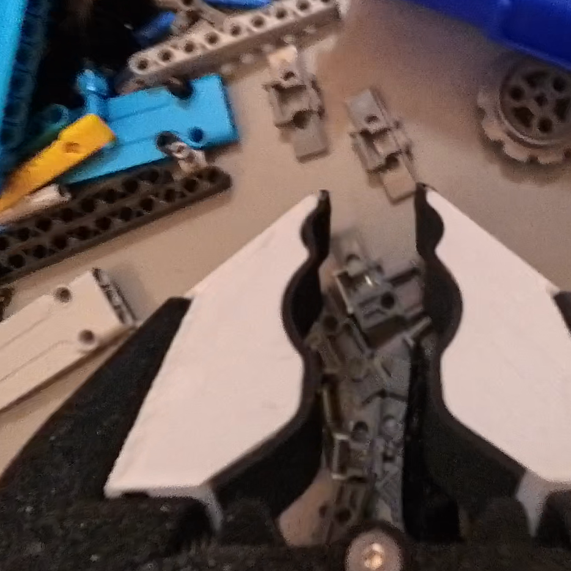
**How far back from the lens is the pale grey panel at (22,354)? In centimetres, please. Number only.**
18.4

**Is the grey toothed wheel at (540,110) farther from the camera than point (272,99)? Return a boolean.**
false

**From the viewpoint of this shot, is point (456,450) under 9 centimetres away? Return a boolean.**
true

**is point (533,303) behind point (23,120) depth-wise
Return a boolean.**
false

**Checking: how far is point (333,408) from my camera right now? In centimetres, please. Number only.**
16.7

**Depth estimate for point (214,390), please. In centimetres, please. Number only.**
8.0

